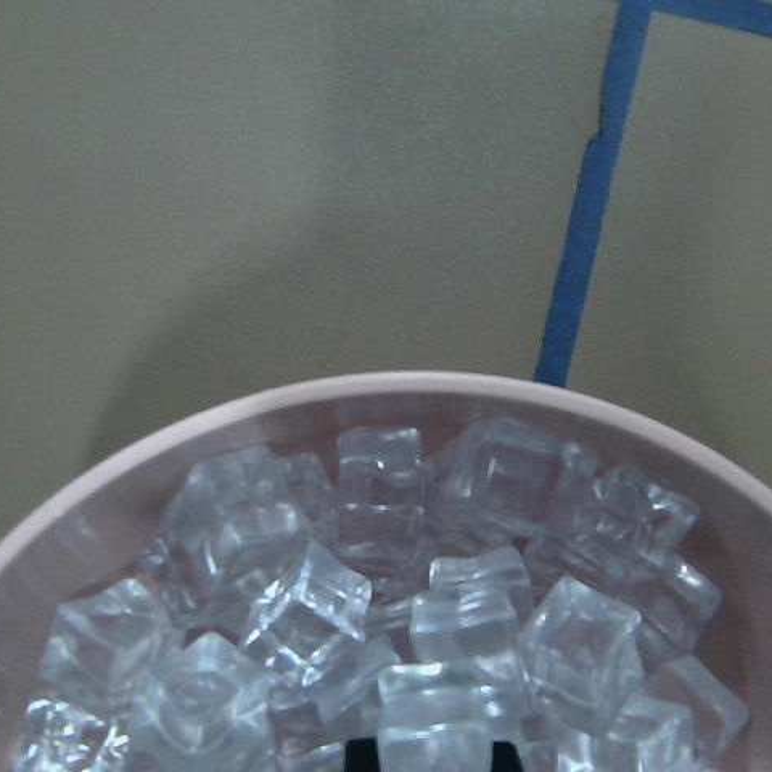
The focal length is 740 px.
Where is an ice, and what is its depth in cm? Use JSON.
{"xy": [306, 620], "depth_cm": 17.3}
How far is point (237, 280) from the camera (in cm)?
22.3
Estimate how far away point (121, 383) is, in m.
0.22
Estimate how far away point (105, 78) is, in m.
0.22
